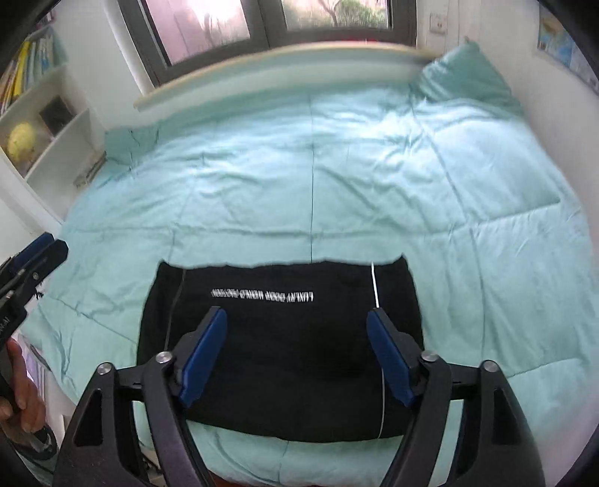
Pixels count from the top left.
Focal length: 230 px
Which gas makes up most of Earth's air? Nitrogen makes up most of Earth's air.
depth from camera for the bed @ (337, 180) 0.582 meters
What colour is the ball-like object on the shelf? The ball-like object on the shelf is yellow.
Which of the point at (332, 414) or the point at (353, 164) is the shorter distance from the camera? the point at (332, 414)
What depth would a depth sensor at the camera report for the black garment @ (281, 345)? 0.357 meters
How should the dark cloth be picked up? Grip it gently by an edge and lift it slowly so it doesn't bunch up.
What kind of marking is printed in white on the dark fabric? Text
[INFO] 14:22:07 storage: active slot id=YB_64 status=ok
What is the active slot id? The active slot id is YB_64.
